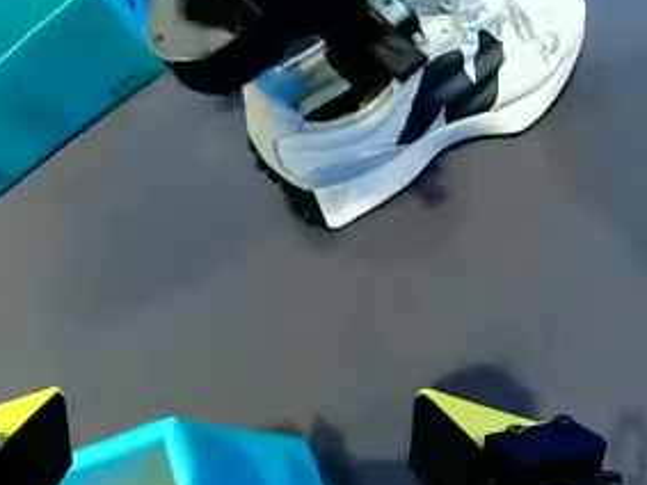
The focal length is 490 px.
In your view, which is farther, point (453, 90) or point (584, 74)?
point (584, 74)

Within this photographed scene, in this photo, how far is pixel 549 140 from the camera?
0.32 meters

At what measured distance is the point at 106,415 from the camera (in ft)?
1.13

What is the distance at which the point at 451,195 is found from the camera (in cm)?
33.1

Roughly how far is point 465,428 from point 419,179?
0.893ft

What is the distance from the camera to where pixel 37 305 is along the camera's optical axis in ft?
1.37

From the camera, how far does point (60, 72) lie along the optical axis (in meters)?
0.43

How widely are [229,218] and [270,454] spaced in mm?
205

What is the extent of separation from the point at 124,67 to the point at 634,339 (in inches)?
20.68

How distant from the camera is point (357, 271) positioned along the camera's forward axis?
332 millimetres

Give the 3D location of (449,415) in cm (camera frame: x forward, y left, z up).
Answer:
(9.5, -2.7, -3.6)

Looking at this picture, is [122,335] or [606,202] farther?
[122,335]

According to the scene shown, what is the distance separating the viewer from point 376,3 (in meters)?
0.20

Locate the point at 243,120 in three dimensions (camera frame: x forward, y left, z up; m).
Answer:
(0.424, 0.071, 0.111)

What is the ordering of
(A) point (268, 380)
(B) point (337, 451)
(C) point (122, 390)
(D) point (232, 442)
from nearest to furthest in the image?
(D) point (232, 442)
(B) point (337, 451)
(A) point (268, 380)
(C) point (122, 390)

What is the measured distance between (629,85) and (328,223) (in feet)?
0.88

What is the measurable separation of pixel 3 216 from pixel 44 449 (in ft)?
1.76

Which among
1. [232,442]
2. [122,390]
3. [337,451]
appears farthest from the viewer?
[122,390]

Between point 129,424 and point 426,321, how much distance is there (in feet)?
0.77

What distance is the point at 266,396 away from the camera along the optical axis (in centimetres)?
31.4

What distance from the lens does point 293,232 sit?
0.36m

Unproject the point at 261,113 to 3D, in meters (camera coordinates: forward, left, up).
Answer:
(0.285, 0.036, 0.078)

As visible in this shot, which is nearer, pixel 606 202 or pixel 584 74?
pixel 606 202
